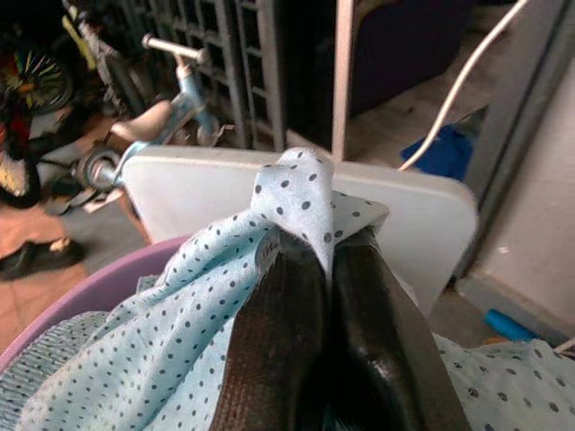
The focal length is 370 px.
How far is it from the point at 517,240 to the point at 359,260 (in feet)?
2.773

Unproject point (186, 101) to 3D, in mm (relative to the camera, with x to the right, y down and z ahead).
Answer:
(-347, -376, 1248)

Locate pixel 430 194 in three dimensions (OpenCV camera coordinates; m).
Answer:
(0.118, -0.013, 0.301)

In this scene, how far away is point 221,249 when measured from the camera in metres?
0.112

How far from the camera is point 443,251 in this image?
0.320 metres

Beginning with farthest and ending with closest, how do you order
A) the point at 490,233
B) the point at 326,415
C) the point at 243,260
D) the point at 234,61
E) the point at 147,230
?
the point at 234,61 > the point at 490,233 > the point at 147,230 > the point at 243,260 > the point at 326,415

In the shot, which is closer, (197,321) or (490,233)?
(197,321)

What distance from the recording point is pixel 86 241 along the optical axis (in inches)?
45.21

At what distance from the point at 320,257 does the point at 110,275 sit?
0.314m

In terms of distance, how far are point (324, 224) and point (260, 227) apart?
0.075 feet

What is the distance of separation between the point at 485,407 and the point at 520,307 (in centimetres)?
89.2

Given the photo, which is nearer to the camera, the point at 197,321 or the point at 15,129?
the point at 197,321

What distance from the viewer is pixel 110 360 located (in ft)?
0.491

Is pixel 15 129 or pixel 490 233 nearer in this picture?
pixel 490 233

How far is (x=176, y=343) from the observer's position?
11.3 cm

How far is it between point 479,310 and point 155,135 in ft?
3.493

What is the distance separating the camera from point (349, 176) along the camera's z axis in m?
0.315

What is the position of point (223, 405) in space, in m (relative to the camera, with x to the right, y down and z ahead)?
(-0.010, 0.029, 0.054)

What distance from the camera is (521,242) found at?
761mm

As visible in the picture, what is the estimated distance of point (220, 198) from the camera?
365mm

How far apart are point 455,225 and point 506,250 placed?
60.3 cm

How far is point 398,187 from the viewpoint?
1.003ft

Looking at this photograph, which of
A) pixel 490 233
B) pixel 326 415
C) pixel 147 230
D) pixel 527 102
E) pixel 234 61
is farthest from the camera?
pixel 234 61
